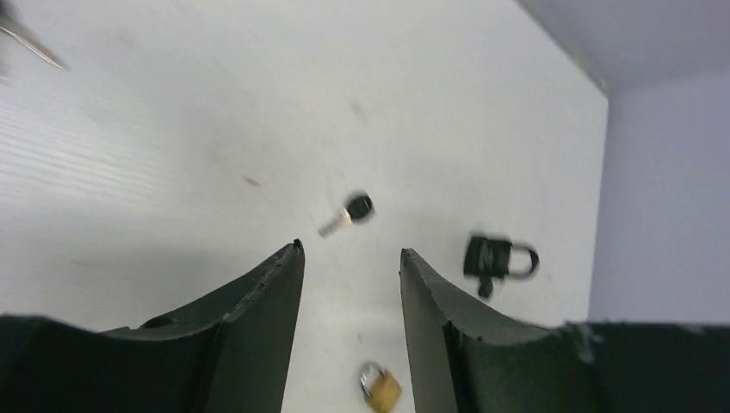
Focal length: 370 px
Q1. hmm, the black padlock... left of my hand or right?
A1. right

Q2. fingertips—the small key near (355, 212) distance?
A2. around 20.6cm

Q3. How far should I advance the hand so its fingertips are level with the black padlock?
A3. around 16.9cm

